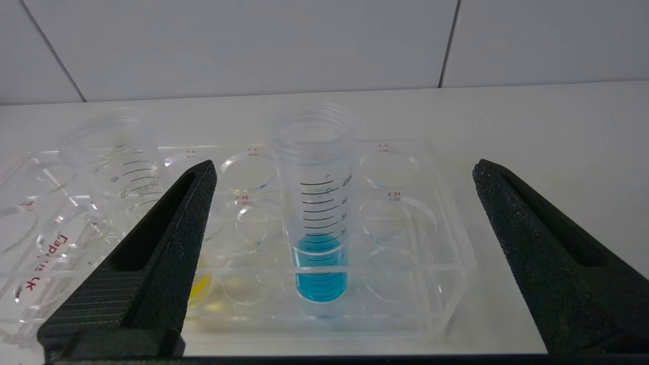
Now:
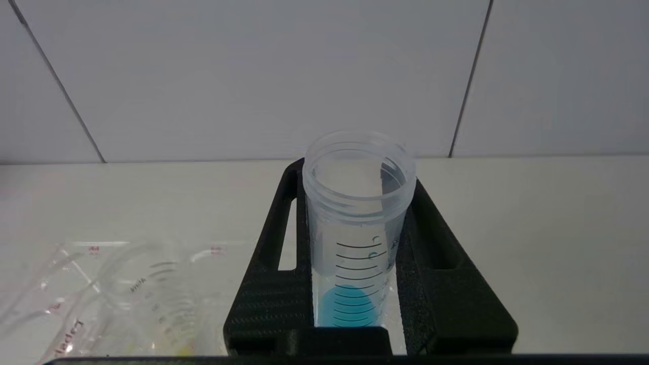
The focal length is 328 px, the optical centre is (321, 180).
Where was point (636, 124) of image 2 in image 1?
[631, 49]
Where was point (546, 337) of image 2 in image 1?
hidden
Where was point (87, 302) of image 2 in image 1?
[70, 221]
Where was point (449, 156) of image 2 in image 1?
[439, 86]
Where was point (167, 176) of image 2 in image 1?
[149, 110]
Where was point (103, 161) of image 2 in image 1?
[84, 100]
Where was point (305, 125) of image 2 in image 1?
[289, 53]
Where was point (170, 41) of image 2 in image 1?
out of view
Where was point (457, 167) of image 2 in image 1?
[444, 96]
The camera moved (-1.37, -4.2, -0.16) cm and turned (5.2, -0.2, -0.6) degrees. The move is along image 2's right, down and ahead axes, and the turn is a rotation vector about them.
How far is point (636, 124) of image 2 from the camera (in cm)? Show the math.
In image 1: (631, 49)
Lens distortion: small
Corrected for the turn = (631, 49) rotated by (-5.2, 0.2, 0.6) degrees = (625, 85)
Shift in y = 85 − 124 = -39 px
Pixels from centre = 85 − 180 = -95 px
Depth = (focal length × move down − pixels from centre × move ahead) ÷ shift = (328 × (-4.2) − (-95) × (-0.16)) ÷ (-39) = (-1377.6 − 15.2) ÷ (-39) = -1392.8 ÷ (-39) = 35.7 cm
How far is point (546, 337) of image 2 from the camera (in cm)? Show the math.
In image 1: hidden, so can't triangulate
Depth ≈ 22.1 cm
